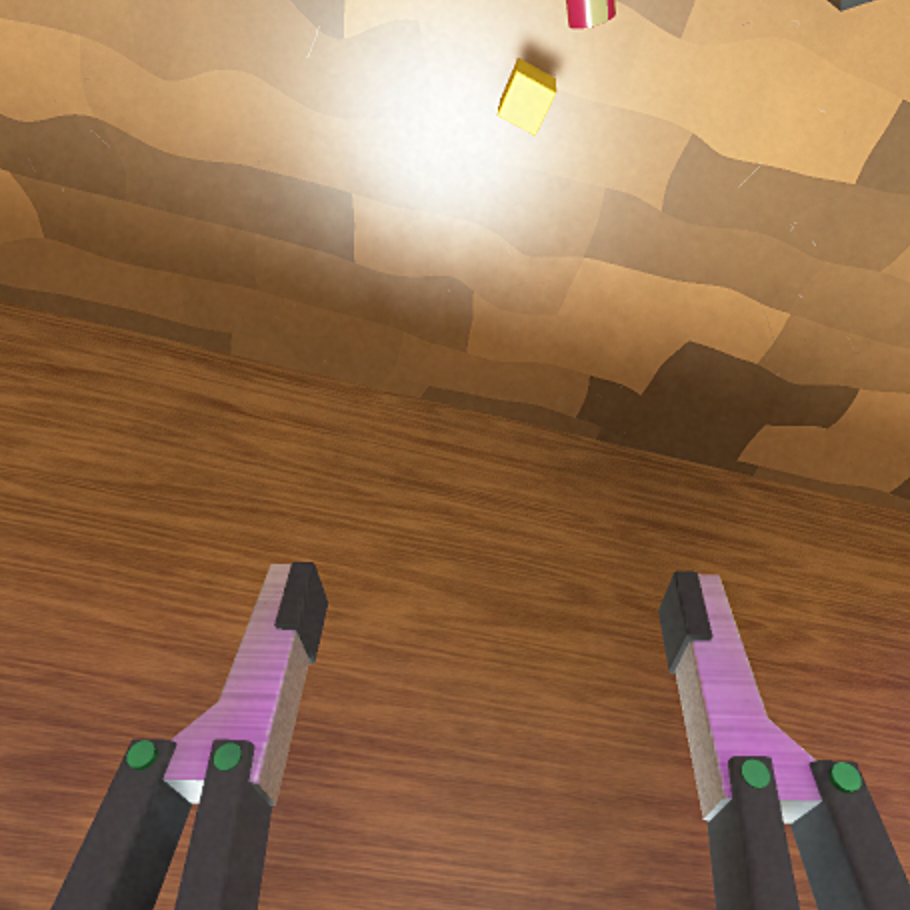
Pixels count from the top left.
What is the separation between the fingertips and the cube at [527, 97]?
Estimated at 25.6 centimeters.
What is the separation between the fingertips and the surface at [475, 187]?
Estimated at 27.9 centimeters.
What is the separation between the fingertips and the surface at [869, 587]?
Estimated at 42.7 centimeters.
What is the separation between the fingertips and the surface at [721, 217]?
Estimated at 30.1 centimeters.
